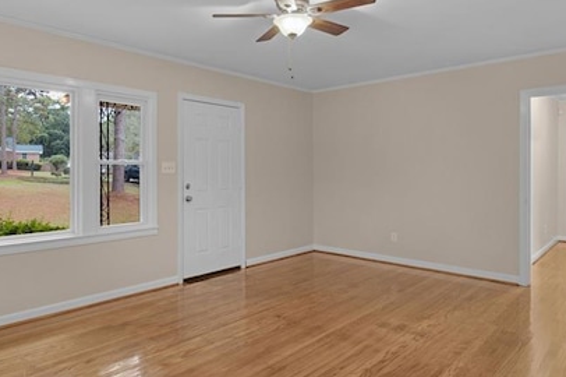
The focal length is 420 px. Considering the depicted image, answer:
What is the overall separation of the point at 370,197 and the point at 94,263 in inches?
148

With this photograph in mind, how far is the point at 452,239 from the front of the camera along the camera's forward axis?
17.8ft

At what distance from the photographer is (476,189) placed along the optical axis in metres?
5.24

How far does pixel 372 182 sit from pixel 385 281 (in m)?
1.55

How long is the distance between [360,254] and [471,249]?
57.0 inches

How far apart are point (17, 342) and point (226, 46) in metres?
3.15

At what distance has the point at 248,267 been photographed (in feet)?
18.2

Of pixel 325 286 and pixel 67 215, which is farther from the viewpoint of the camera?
pixel 325 286

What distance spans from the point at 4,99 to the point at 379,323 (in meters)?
3.69

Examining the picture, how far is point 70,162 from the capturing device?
3.77 m

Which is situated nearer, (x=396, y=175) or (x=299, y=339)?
(x=299, y=339)

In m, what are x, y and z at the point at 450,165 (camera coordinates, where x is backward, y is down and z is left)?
(-5.40, -0.29, -2.01)

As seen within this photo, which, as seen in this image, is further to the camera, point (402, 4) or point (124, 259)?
point (124, 259)

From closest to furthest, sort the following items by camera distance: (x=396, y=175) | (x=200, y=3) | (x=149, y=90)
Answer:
(x=200, y=3)
(x=149, y=90)
(x=396, y=175)

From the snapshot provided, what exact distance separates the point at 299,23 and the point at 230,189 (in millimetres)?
2844

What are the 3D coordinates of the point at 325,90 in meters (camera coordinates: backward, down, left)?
(-6.41, -1.48, -0.61)

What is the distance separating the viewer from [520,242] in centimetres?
495

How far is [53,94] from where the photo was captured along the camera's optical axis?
3657 millimetres

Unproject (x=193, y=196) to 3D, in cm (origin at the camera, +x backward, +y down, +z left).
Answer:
(-487, 9, 106)

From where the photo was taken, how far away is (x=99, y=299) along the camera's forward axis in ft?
12.8

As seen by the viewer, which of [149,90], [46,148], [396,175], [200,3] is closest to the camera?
[200,3]

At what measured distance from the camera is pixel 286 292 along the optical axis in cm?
445

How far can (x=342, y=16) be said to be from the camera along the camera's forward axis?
11.3 ft
